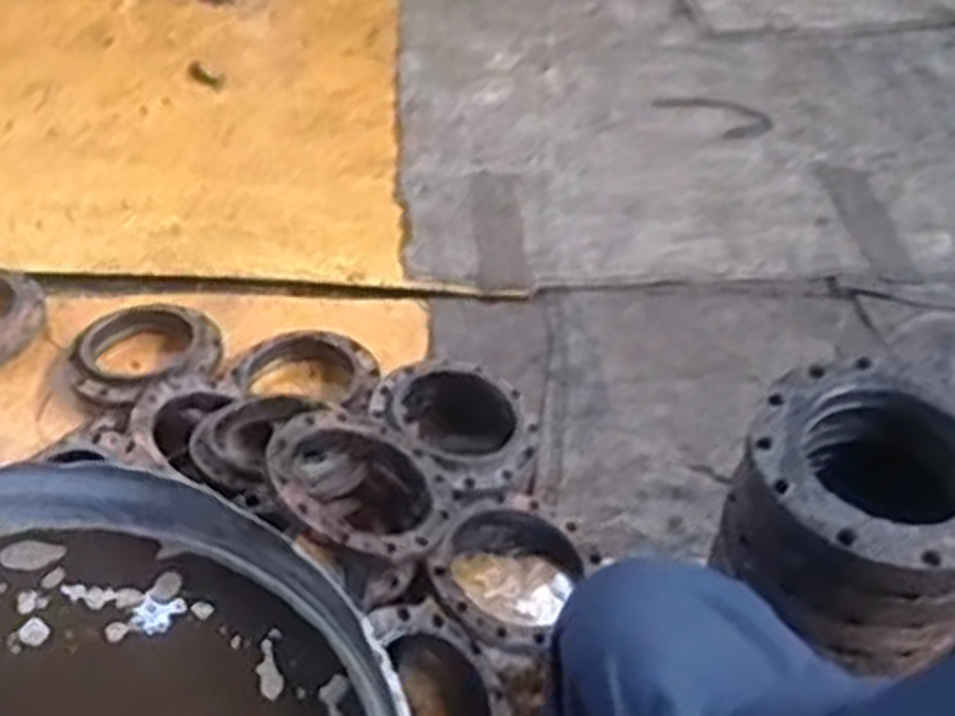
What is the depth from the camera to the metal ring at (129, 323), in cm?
143.3
